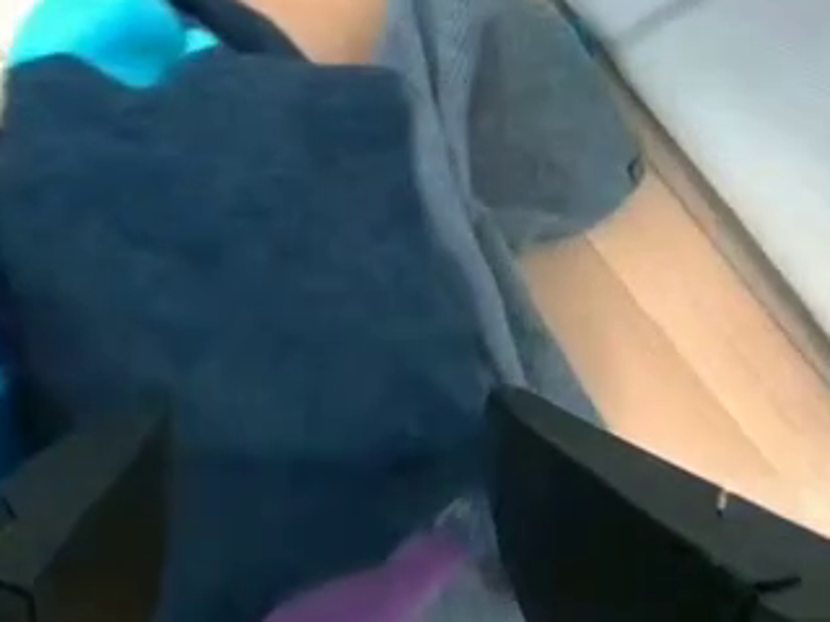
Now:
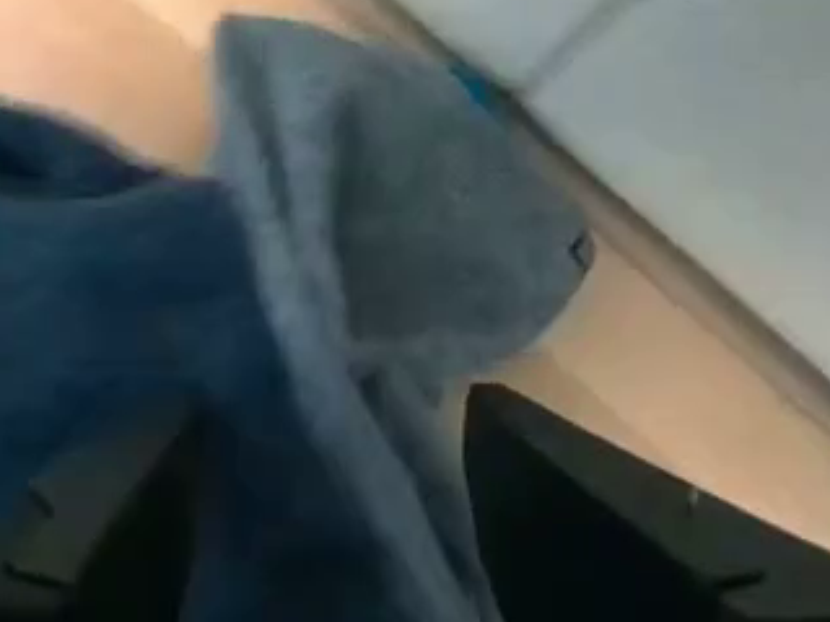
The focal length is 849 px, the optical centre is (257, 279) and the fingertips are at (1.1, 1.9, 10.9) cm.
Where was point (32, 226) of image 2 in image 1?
[263, 70]
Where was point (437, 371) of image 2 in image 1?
[520, 234]
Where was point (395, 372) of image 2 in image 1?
[492, 226]
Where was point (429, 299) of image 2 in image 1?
[521, 182]
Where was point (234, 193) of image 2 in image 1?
[402, 75]
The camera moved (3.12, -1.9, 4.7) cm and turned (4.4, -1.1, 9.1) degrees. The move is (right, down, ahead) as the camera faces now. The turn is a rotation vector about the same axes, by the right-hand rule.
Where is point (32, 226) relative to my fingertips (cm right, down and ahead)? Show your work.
Same point in image 1: (263, 70)
Lens distortion: small
Corrected for the turn = (263, 70) rotated by (-4.4, 1.1, -9.1) degrees = (252, 138)
Shift in x = 252 − 32 = 220 px
Pixels from centre = 252 − 257 = -5 px
Depth = (focal length × move right − pixels from centre × move ahead) / shift = (849 × 3.12 − (-5) × 4.7) / 220 = (2648.88 − (-23.5)) / 220 = 2672.38 / 220 = 12.1 cm
Right of the camera = (x − centre x) × depth / focal length = (32 − 257) × 12.1 / 849 = -3.2 cm
Down from the camera = (y − centre y) × depth / focal length = (226 − 279) × 12.1 / 849 = -0.8 cm
From the fingertips = (right, down, depth) − fingertips = (-3.2, -0.8, 12.1) − (1.1, 1.9, 10.9) = (-4.3, -2.7, 1.2) cm
Would closing now pinch that exact spot? no
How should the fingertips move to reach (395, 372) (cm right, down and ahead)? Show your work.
Same point in image 1: (492, 226)
Lens distortion: small
Corrected for the turn = (492, 226) rotated by (-4.4, 1.1, -9.1) degrees = (503, 253)
Shift in y = 253 − 372 = -119 px
Pixels from centre = 253 − 279 = -26 px
Depth = (focal length × move down − pixels from centre × move ahead) / shift = (849 × (-1.9) − (-26) × 4.7) / (-119) = (-1613.1 − (-122.2)) / (-119) = -1490.9 / (-119) = 12.5 cm
Right of the camera = (x − centre x) × depth / focal length = (395 − 257) × 12.5 / 849 = 2.0 cm
Down from the camera = (y − centre y) × depth / focal length = (372 − 279) × 12.5 / 849 = 1.4 cm
From the fingertips = (right, down, depth) − fingertips = (2.0, 1.4, 12.5) − (1.1, 1.9, 10.9) = (0.9, -0.5, 1.6) cm
Would closing now pinch that exact spot? no
